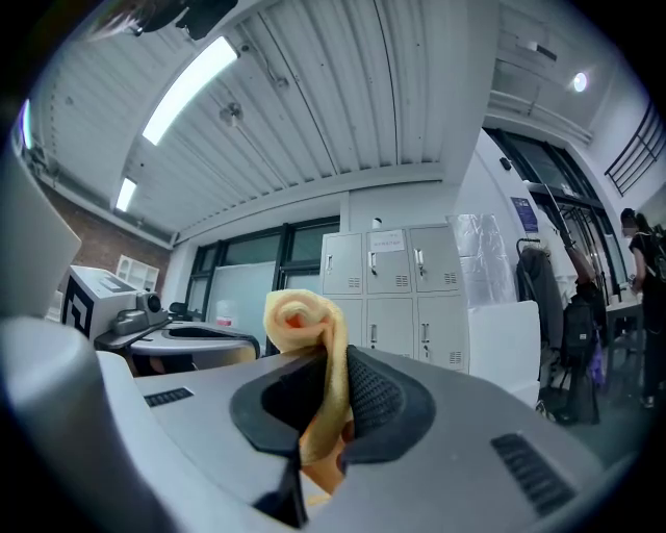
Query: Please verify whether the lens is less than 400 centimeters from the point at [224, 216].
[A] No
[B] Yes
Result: B
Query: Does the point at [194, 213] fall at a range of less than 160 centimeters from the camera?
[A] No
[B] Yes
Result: A
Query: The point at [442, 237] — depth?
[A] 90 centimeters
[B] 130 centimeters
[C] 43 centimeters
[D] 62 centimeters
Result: A
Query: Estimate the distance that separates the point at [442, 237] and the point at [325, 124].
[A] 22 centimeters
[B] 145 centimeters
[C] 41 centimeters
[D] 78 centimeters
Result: B
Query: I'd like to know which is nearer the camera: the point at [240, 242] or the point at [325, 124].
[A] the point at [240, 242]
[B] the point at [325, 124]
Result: B
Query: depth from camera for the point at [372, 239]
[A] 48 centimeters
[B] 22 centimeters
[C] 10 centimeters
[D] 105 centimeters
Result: D
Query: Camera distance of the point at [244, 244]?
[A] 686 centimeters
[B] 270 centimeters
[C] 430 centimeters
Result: B
